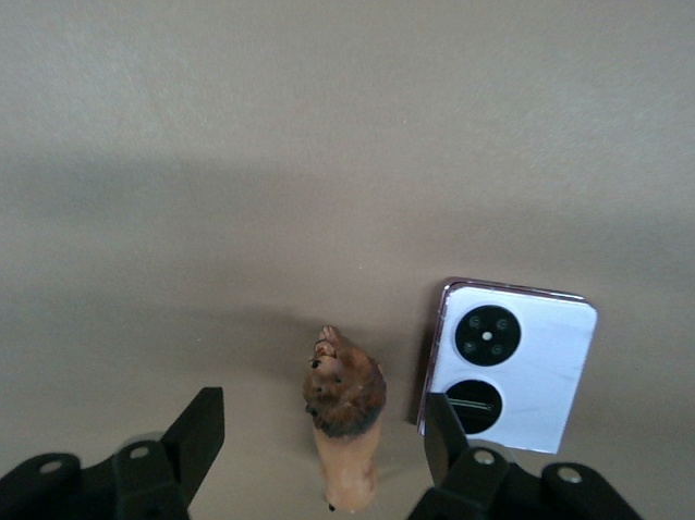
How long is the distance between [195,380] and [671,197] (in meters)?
0.26

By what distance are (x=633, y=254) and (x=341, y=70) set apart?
0.17 m

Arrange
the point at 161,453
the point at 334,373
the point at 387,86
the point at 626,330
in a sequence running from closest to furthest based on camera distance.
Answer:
the point at 161,453 → the point at 334,373 → the point at 387,86 → the point at 626,330

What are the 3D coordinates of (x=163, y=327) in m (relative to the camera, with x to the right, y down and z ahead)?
(-0.098, 0.036, 0.225)

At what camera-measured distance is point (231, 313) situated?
0.726 ft

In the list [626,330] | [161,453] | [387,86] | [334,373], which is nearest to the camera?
[161,453]

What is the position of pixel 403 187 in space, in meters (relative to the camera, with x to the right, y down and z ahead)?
(0.027, -0.035, 0.203)

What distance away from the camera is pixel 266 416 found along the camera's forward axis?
23.4 centimetres

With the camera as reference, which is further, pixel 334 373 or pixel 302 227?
pixel 302 227

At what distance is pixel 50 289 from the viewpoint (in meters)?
0.22

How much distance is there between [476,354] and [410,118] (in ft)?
0.38

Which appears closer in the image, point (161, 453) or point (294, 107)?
point (161, 453)

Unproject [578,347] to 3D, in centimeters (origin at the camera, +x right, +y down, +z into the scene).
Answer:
(11.2, 4.2, 20.1)

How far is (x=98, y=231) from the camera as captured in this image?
0.705 ft

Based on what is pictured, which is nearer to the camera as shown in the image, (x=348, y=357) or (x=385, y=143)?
(x=348, y=357)

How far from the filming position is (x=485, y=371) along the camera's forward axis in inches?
8.08

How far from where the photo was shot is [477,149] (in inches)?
7.79

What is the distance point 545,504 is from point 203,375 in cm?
18.2

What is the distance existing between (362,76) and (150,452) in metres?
0.17

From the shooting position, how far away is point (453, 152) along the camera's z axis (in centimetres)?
19.9

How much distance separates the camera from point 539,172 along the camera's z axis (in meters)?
0.20

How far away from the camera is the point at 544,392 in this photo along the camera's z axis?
0.21 meters

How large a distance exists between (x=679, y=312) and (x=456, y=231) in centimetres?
12.2
